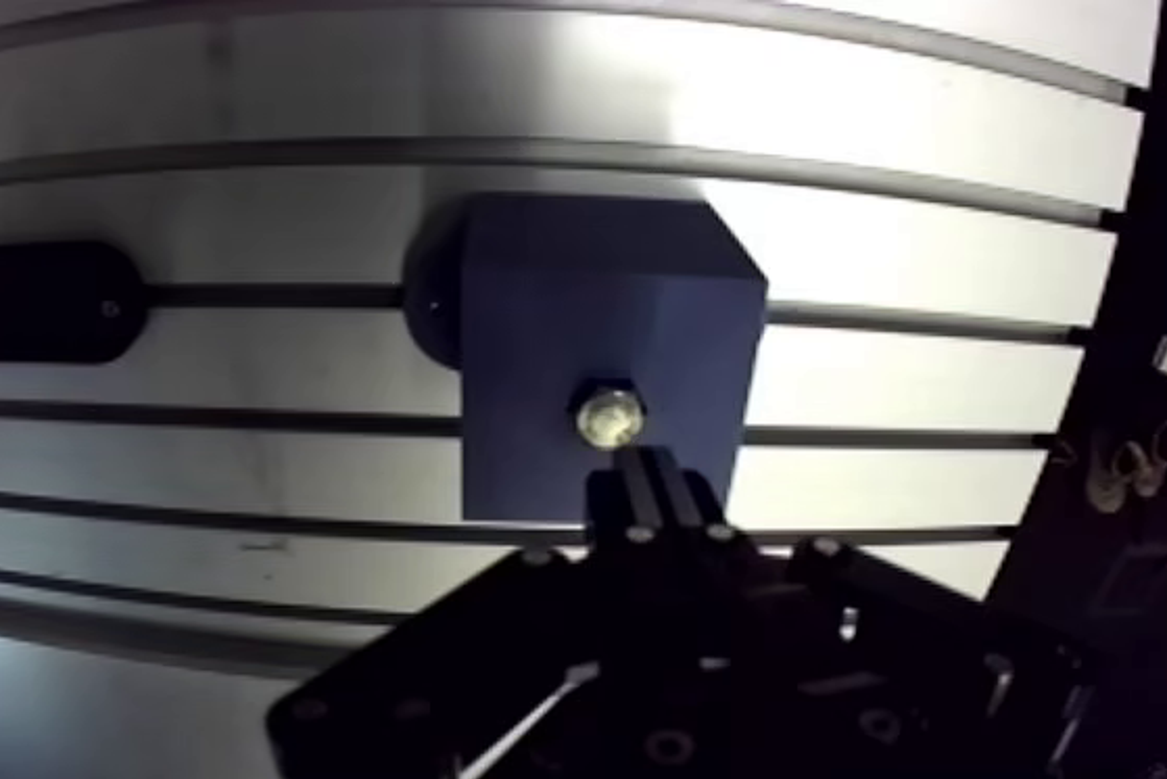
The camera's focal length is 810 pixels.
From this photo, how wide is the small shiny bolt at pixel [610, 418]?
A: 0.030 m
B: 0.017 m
B: 0.017 m
